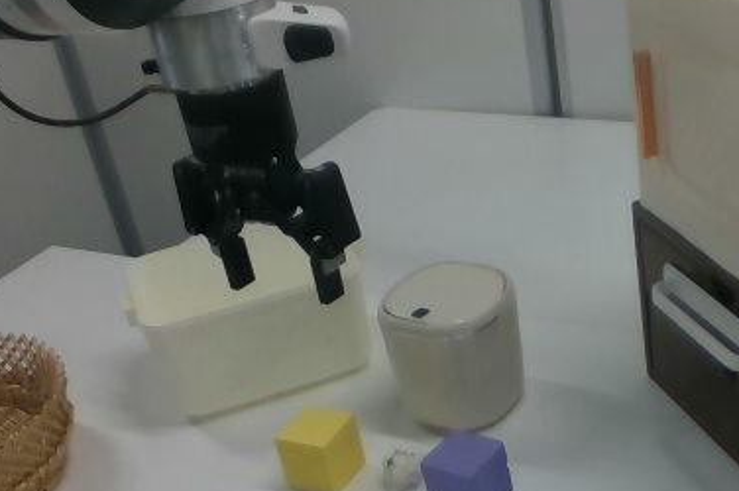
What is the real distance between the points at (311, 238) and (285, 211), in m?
0.03
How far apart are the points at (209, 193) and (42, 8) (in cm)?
22.9
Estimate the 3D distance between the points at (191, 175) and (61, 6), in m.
0.21
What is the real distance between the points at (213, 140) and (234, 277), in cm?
13.6
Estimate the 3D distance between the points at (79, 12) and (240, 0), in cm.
12.7
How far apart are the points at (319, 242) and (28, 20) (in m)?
0.23
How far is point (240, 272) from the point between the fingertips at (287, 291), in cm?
4.5
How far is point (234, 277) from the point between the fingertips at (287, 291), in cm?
4.6
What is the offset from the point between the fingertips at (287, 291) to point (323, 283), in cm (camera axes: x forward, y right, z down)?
-4.1, 3.4, -0.3
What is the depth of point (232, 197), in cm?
85.6
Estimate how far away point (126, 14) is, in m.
0.70
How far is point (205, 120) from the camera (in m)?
0.81
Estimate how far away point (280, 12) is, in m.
0.79
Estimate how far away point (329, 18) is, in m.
0.80
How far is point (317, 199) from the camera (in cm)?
82.2
